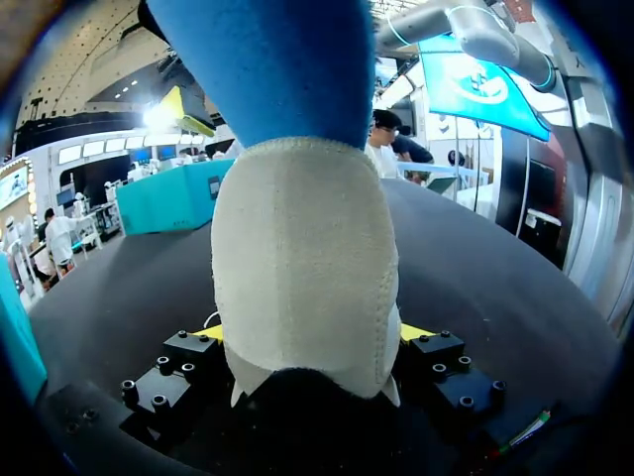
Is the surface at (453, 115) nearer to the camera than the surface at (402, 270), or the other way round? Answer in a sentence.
Between the surface at (453, 115) and the surface at (402, 270), the nearer to the camera turns out to be the surface at (402, 270).
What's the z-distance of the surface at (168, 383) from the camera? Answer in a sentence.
Relative to the camera, the surface at (168, 383) sits at a depth of 4.4 centimetres.
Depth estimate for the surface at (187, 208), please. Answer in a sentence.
Looking through the camera, the surface at (187, 208) is about 37.8 centimetres away.
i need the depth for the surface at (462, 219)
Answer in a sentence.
The camera is separated from the surface at (462, 219) by 35.5 centimetres.
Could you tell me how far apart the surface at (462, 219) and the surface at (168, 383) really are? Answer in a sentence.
The straight-line distance between the surface at (462, 219) and the surface at (168, 383) is 47.9 centimetres.
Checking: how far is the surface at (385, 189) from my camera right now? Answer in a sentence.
The camera is separated from the surface at (385, 189) by 65.2 centimetres.
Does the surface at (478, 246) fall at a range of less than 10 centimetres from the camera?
no
